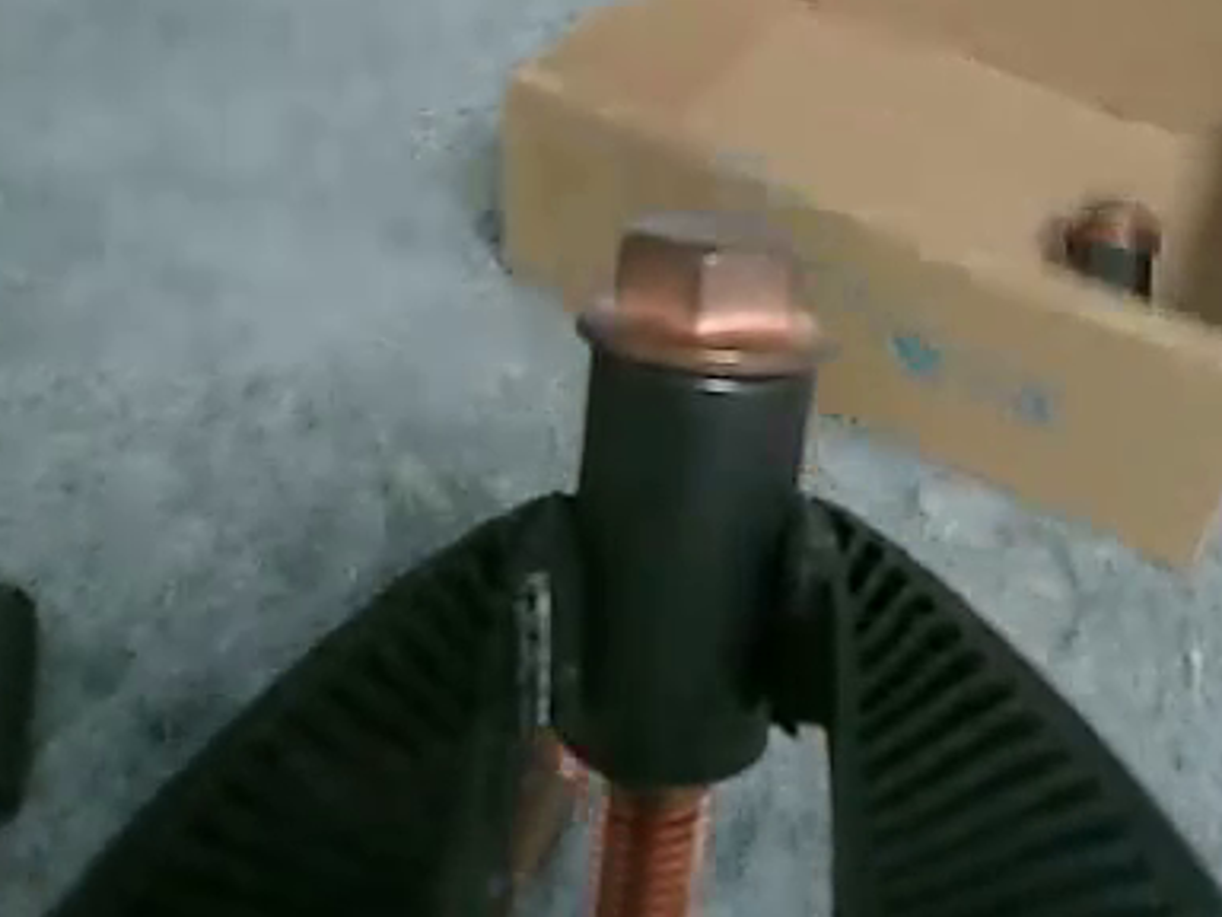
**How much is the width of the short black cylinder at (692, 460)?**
Approx. 0.7 inches.

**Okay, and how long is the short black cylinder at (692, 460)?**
Approx. 1.4 inches.

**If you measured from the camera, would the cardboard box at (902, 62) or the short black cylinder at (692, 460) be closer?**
The short black cylinder.

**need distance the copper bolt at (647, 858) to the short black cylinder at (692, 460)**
Approx. 1.5 inches.

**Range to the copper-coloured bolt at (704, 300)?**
Approx. 4.4 inches.

